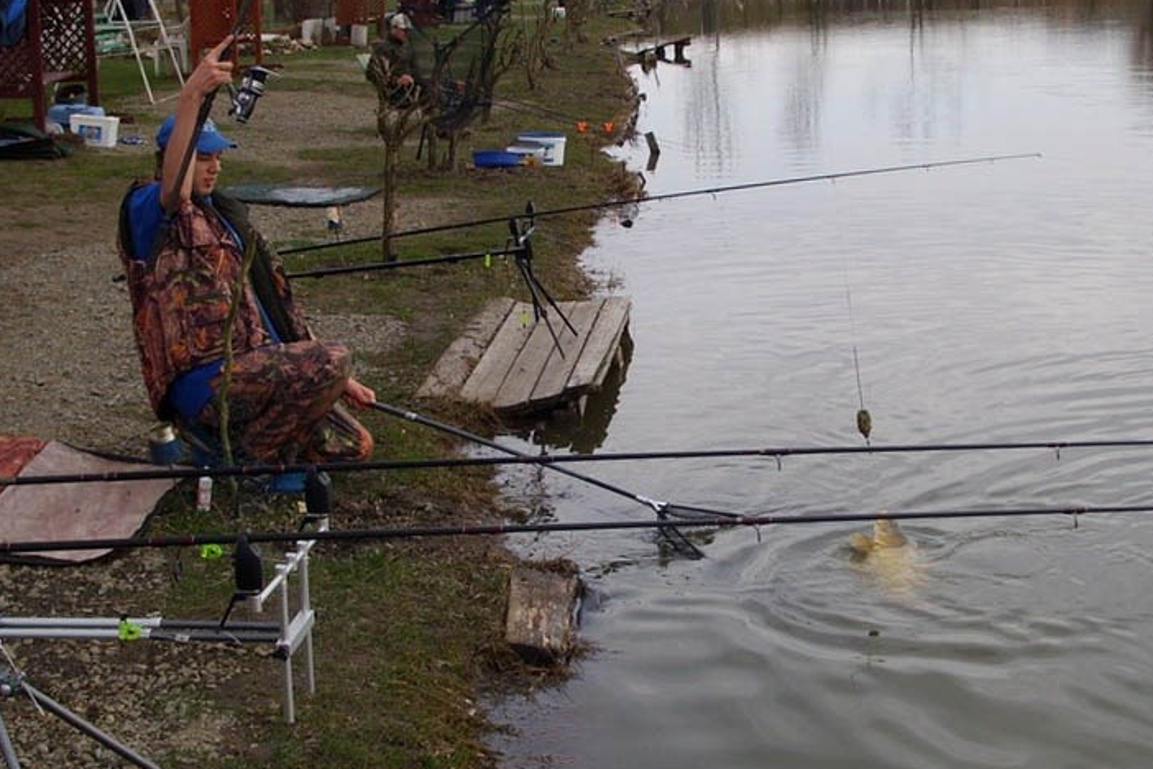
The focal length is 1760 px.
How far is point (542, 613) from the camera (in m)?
5.465
